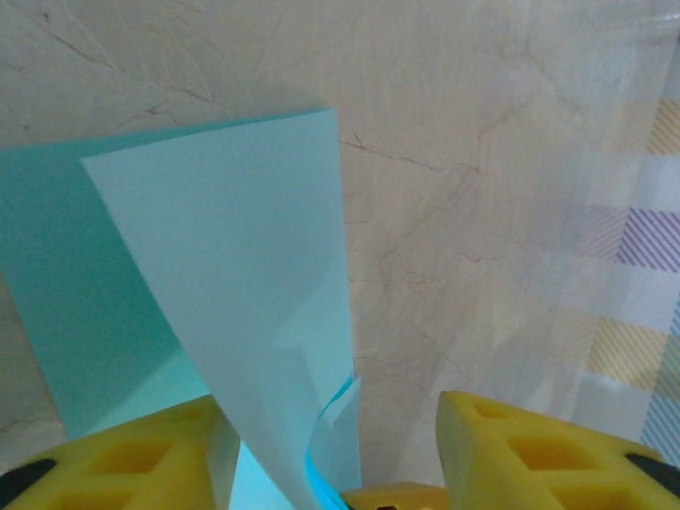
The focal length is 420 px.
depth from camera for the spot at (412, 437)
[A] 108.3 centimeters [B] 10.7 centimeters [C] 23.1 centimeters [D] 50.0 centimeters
[C] 23.1 centimeters
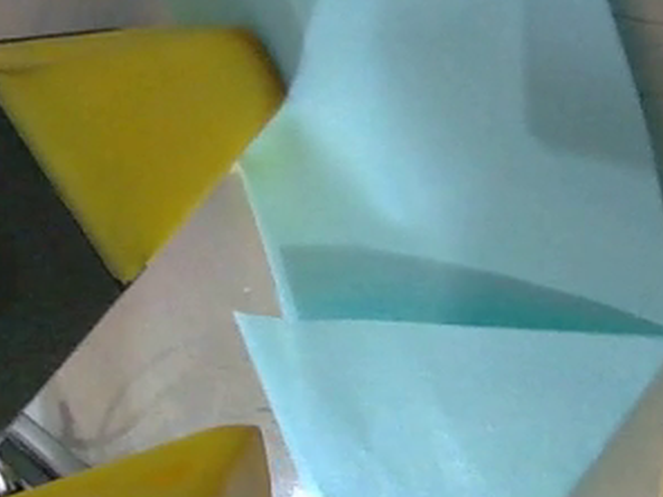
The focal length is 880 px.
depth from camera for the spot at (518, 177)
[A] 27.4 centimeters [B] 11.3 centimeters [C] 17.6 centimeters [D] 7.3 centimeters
[B] 11.3 centimeters
